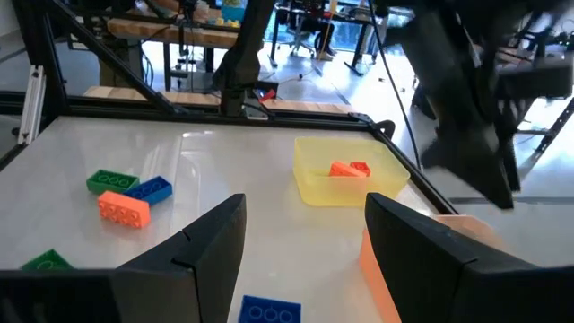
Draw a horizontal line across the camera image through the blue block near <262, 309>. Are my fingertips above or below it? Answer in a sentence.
In the camera image, the fingertips are above the blue block near <262, 309>.

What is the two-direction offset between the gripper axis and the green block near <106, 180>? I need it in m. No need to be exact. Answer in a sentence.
To center the green block near <106, 180> on the tool axis, the gripper moves 0.28 m to the left and 0.13 m down.

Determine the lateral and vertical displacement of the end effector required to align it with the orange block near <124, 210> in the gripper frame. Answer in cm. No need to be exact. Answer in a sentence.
To line the gripper up with the orange block near <124, 210> in its own frame, it should move 22 cm to the left and 14 cm down.

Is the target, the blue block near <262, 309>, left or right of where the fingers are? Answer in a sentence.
Horizontally, the blue block near <262, 309> is offset from the gripper to the left.

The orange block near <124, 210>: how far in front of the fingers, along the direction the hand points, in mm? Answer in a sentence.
Only counting the approach direction, the orange block near <124, 210> is forward of the fingertip plane by 235 mm.

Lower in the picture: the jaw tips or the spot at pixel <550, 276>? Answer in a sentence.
The spot at pixel <550, 276> is lower in the picture.

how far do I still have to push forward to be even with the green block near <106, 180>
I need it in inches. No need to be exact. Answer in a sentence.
Along the tool axis, the green block near <106, 180> sits beyond the tool tip by 12 in.

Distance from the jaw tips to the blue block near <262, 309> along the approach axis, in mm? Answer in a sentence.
The blue block near <262, 309> lies ahead of the gripper tips, along the gripper axis, by 134 mm.

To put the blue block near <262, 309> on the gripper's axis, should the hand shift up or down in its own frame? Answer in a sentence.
For pointing at the blue block near <262, 309>, the required vertical shift in the gripper frame is down.

